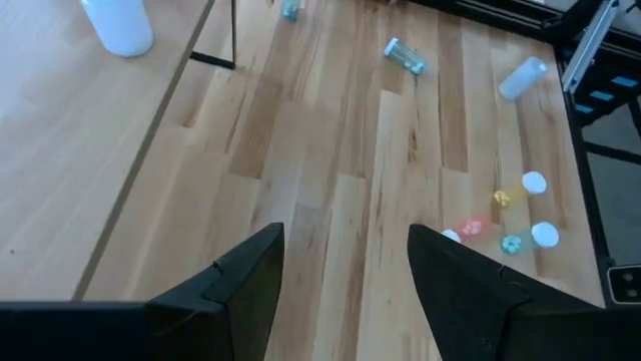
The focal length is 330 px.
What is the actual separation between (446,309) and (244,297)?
5.0 centimetres

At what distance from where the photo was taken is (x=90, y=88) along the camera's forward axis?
21.0cm

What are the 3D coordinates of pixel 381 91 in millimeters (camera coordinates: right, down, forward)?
(82, -130, 459)

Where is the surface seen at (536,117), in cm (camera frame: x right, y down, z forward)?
(33.5, -10.3, 50.5)

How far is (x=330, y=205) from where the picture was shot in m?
0.378

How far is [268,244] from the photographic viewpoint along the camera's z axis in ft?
0.283

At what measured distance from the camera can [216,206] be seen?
0.351 m

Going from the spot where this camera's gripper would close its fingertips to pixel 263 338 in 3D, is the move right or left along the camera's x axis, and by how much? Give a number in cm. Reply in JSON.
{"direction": "left", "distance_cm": 2.5}

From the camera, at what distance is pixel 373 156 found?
41.5 centimetres

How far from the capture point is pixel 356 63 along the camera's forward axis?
469mm

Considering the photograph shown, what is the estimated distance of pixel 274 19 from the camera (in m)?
0.469

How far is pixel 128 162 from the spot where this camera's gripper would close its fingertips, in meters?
0.160

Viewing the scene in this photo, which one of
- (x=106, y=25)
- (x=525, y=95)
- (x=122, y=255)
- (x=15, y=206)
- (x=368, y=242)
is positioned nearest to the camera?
(x=15, y=206)

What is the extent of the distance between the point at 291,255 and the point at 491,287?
296 millimetres

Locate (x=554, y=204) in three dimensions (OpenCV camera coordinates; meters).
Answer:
(0.322, 0.029, 0.446)

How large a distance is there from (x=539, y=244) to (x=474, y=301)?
0.346 metres

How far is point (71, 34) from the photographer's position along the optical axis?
220mm

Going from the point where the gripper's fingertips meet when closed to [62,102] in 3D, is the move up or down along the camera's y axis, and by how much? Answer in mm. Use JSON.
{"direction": "up", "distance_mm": 70}

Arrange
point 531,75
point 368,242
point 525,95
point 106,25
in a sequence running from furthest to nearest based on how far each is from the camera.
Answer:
point 525,95 > point 531,75 > point 368,242 > point 106,25

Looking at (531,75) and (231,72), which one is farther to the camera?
(531,75)

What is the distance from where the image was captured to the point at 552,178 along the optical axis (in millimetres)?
463

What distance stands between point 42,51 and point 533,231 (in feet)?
1.510

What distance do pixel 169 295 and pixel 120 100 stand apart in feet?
0.646

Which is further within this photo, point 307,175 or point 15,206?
point 307,175

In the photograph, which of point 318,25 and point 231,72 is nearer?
point 231,72

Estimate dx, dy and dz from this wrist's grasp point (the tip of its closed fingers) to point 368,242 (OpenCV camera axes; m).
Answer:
(0.041, 0.048, 0.261)

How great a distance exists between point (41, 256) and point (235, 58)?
13.03 inches
